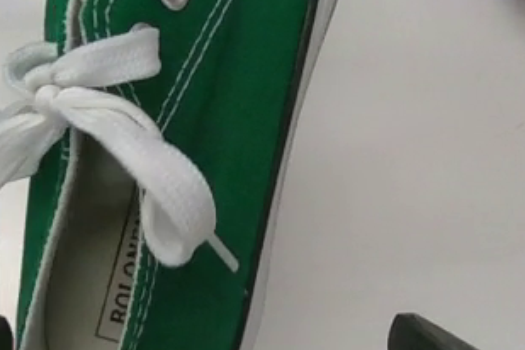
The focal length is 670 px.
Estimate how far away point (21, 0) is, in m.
0.401
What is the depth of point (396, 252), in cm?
40.9
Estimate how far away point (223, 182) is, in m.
0.169
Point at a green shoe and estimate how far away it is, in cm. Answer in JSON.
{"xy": [150, 126], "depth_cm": 12.9}
